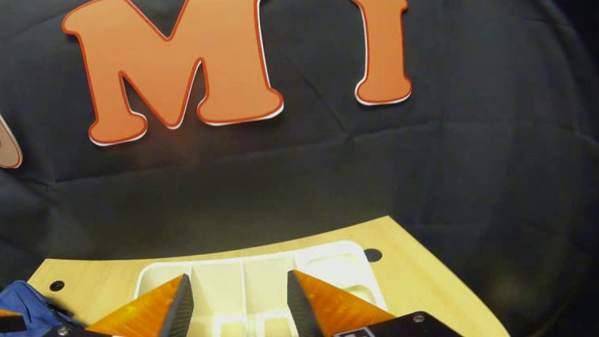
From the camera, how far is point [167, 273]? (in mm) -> 338 millimeters
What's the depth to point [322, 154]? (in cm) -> 50.8 centimeters
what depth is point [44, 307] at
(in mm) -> 235 millimeters
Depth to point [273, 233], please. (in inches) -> 23.7 inches
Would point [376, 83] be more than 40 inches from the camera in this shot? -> nope
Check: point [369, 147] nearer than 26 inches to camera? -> yep
